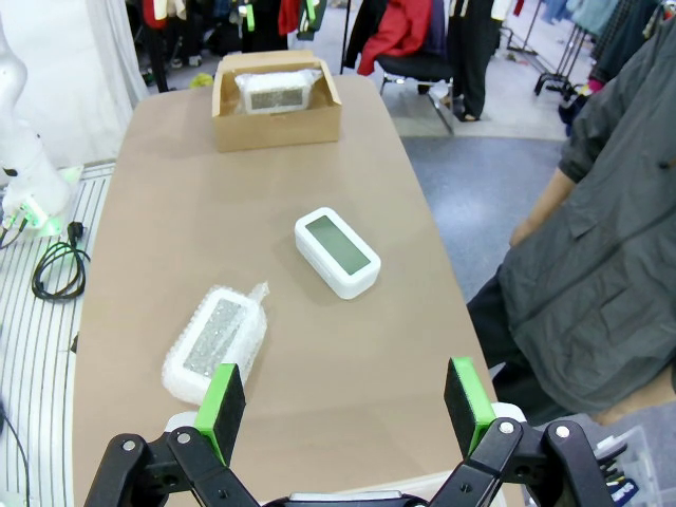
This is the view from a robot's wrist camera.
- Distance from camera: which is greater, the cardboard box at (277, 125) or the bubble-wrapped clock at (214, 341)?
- the cardboard box
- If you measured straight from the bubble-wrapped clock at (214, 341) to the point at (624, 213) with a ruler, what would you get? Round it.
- around 55 centimeters
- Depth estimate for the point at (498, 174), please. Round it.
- around 210 centimeters
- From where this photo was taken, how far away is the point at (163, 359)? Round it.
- around 49 centimeters
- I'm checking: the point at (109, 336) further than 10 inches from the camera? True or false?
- true
